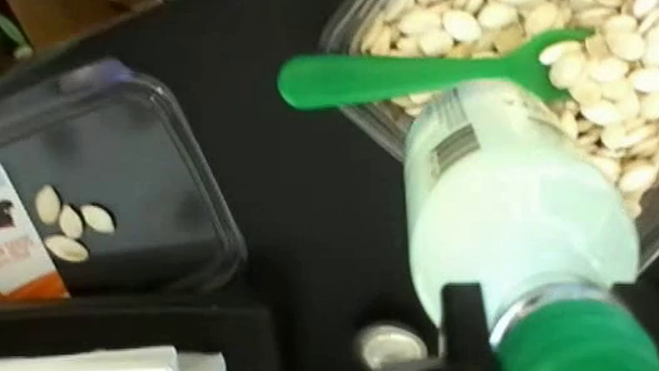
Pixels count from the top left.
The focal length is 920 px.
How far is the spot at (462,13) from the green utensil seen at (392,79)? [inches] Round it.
2 inches.
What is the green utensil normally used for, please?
Scooping or eating food.
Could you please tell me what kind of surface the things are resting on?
They are resting on a plain black surface.
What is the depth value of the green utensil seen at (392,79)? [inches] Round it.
16 inches.
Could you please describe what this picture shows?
A bottle with a green cap is seen up close above a dark surface, with a container full of pale seeds and a green utensil beside it, and a clear plastic container holding a few more seeds on the left.
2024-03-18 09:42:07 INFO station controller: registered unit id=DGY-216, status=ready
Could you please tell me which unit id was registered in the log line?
The registered unit id is DGY-216.
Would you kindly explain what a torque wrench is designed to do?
A torque wrench tightens a bolt or nut to a specific, controlled torque.
